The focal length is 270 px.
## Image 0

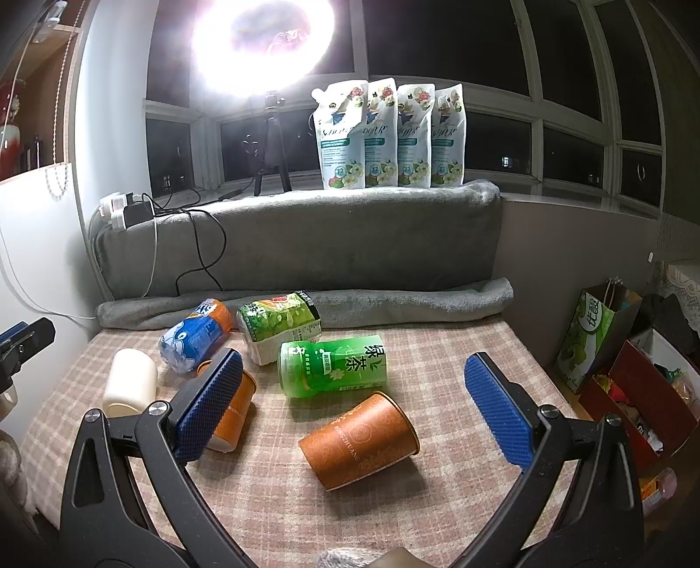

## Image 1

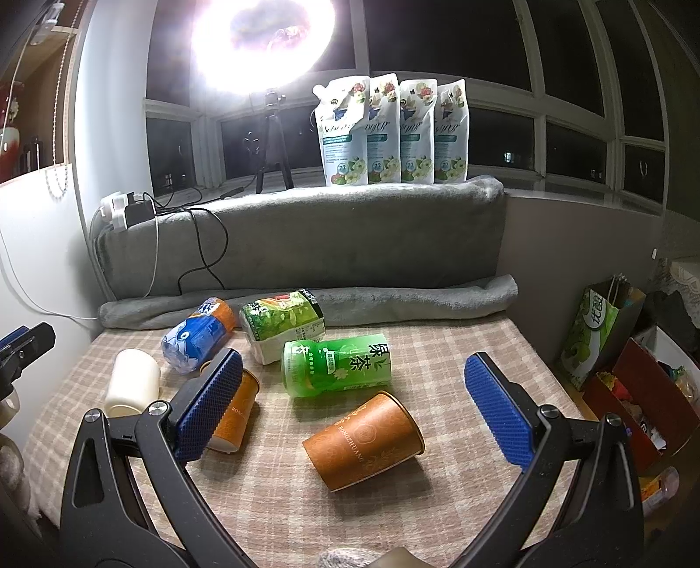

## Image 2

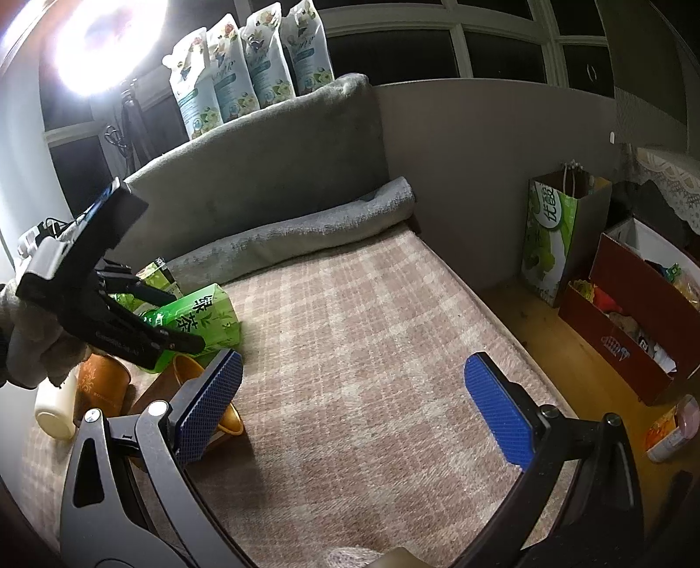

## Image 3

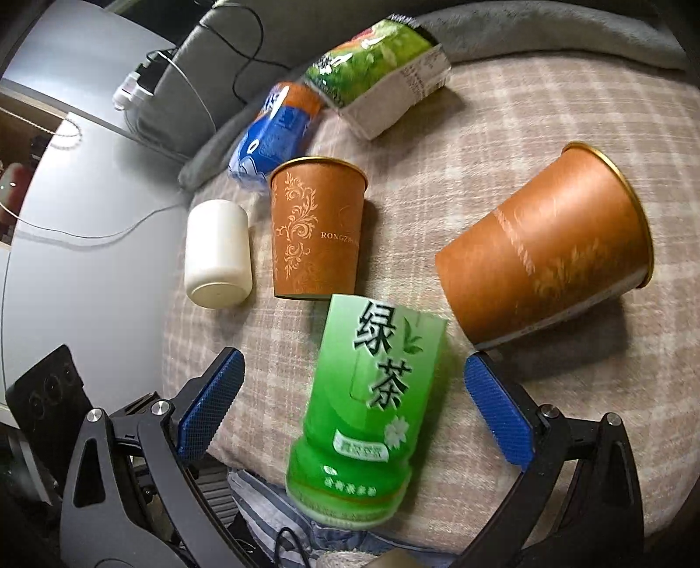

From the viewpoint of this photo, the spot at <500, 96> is 15.2 centimeters away.
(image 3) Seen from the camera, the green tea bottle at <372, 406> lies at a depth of 10.0 centimeters.
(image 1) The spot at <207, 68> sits 34.5 centimeters from the camera.
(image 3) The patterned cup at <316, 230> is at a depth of 15.2 centimeters.
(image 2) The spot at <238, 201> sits 33.5 centimeters from the camera.
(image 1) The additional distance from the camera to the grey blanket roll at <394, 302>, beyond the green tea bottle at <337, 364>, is 12.4 centimeters.
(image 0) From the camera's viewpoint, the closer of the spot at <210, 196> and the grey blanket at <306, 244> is the grey blanket at <306, 244>.
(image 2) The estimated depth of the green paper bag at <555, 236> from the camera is 37.9 centimeters.
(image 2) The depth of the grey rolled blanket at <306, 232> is 31.2 centimeters.
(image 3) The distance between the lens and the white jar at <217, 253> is 22.2 centimeters.
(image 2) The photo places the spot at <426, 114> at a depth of 31.8 centimeters.
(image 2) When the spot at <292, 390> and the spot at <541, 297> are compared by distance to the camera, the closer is the spot at <292, 390>.
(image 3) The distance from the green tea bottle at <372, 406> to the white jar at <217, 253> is 19.2 centimeters.
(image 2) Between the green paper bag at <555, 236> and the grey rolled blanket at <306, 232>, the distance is 42.6 centimeters.
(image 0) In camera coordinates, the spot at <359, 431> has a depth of 18.3 centimeters.
